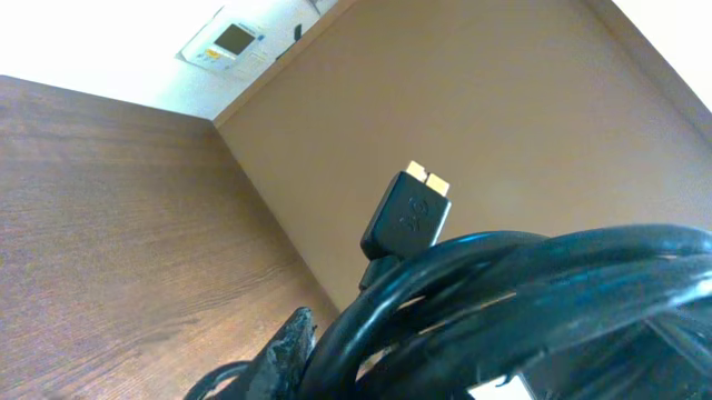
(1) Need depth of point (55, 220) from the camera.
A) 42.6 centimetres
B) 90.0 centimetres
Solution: A
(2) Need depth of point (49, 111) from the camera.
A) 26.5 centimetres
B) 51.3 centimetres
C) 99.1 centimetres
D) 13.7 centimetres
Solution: B
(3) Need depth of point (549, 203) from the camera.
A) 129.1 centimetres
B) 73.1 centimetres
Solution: B
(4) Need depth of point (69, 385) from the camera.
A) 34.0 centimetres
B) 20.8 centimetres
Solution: A
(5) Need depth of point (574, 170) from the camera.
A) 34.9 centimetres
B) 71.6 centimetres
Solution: B
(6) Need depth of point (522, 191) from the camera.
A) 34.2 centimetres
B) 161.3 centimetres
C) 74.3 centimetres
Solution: C
